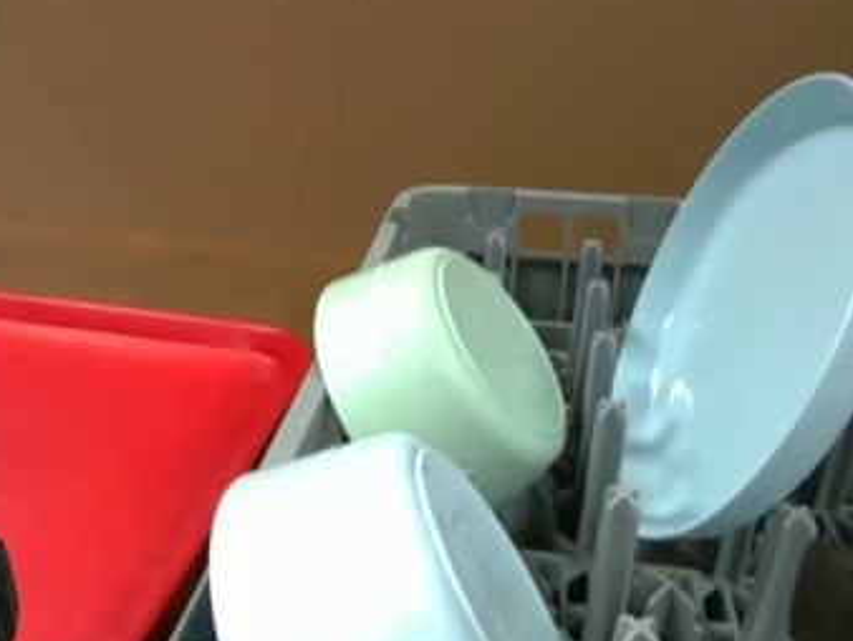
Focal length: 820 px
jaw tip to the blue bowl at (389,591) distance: 3.5 inches
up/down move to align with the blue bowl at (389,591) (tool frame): 2.6 inches down
